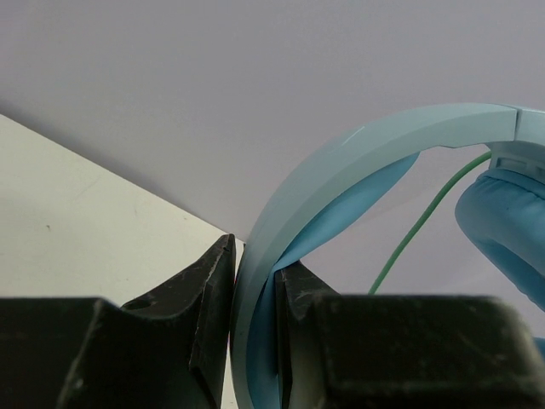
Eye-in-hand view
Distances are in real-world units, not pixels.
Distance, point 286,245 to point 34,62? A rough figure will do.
57 cm.
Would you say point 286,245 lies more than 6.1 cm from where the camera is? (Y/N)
Y.
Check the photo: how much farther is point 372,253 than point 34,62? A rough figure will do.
38 cm.
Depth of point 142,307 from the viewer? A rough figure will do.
8 cm.
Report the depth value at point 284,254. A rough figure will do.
11 cm.
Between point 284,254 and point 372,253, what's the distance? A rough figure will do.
82 cm.
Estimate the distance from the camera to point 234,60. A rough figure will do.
53 cm.
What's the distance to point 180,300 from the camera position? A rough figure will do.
8 cm.
